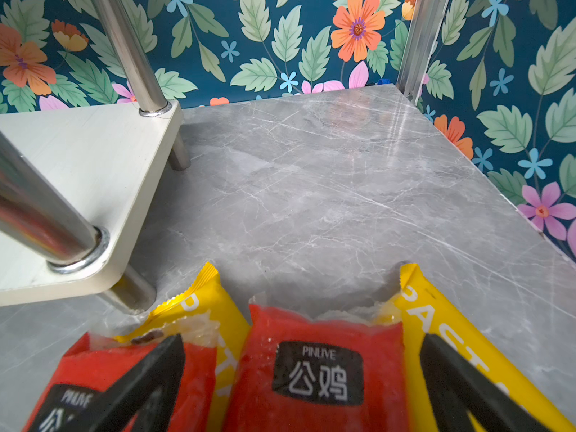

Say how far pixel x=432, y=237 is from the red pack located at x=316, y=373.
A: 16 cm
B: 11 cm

A

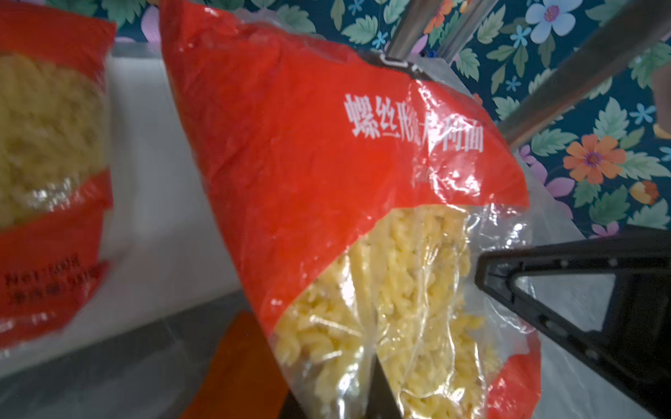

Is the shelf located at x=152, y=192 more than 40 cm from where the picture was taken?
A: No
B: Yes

A

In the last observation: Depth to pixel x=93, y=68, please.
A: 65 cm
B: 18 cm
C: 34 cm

B

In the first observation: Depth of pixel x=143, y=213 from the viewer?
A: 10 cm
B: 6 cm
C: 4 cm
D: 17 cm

D

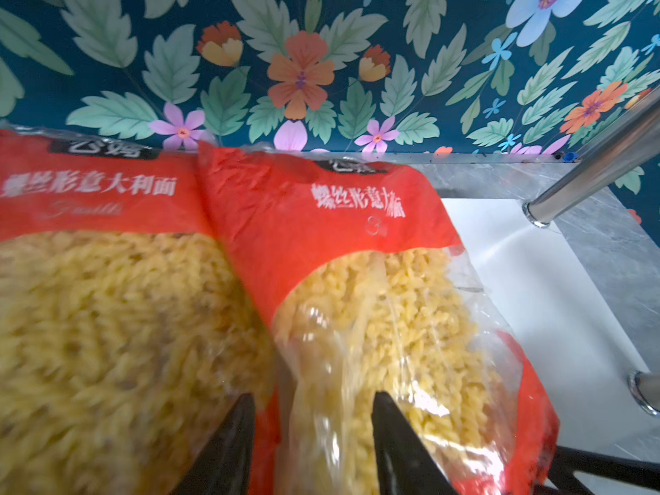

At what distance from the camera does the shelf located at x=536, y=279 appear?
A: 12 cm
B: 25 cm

B

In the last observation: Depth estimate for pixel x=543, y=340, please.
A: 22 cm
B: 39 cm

A

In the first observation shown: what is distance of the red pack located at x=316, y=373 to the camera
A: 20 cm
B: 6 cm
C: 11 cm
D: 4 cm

C

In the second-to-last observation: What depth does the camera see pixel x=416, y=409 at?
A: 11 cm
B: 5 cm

A

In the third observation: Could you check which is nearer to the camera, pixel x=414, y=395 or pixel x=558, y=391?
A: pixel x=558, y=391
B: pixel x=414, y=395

B

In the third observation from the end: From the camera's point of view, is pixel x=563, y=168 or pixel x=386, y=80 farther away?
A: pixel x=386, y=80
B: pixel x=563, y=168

A

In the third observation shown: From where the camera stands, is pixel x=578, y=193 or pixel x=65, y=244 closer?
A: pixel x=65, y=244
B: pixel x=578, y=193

A

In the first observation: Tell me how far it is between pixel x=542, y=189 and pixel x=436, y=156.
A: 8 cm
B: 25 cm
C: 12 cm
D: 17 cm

C

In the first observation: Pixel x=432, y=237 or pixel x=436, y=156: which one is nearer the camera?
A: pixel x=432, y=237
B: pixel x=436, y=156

A

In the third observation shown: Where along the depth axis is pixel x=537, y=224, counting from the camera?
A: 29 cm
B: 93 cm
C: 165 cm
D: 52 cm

A

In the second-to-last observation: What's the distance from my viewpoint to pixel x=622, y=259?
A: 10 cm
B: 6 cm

A

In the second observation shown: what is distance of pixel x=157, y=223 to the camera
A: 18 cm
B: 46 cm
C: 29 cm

A

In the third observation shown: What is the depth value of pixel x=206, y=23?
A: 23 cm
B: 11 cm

A

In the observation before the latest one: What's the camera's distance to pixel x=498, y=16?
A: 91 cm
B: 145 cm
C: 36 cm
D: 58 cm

D

